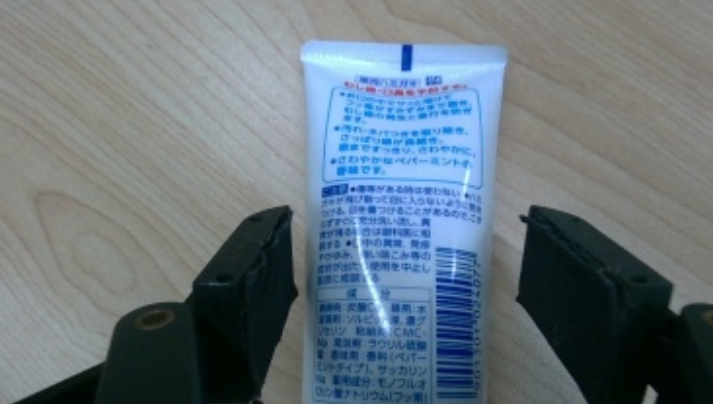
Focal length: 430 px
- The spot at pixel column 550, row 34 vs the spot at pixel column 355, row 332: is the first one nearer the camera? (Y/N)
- N
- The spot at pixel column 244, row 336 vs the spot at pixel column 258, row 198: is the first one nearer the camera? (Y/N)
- Y
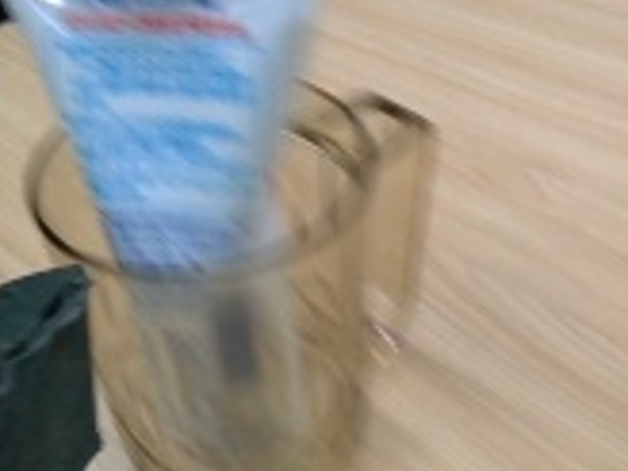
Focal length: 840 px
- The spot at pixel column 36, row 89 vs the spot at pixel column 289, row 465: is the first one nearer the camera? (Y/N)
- N
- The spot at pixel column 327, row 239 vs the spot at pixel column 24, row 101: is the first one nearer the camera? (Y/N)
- Y
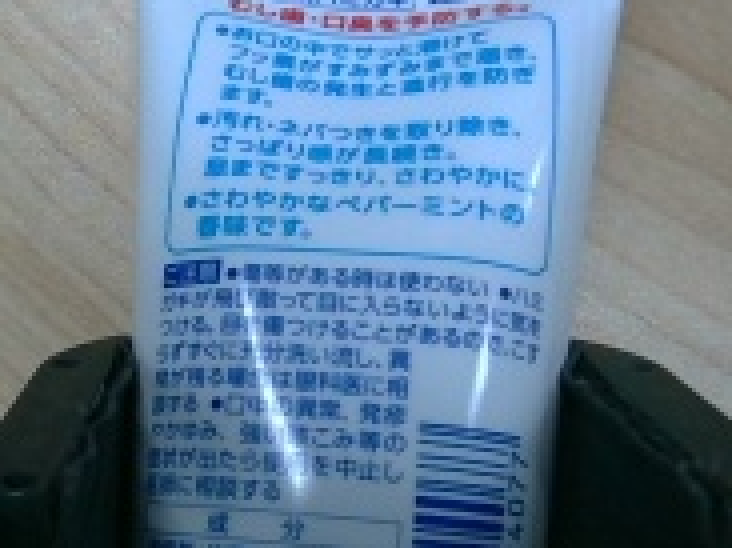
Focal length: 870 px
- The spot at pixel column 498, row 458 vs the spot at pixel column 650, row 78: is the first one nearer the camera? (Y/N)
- Y
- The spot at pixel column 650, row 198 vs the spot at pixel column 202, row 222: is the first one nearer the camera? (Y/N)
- N
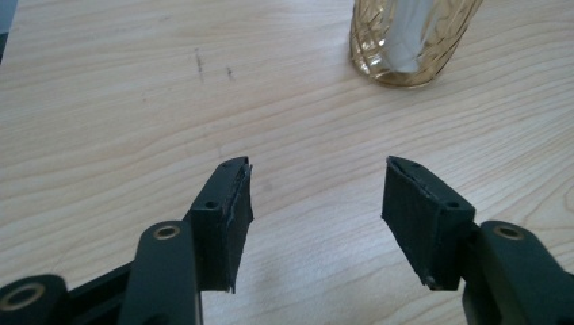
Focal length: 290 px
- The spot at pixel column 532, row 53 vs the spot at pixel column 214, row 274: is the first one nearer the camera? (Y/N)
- N
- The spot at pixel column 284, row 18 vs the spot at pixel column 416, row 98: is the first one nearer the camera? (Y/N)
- N
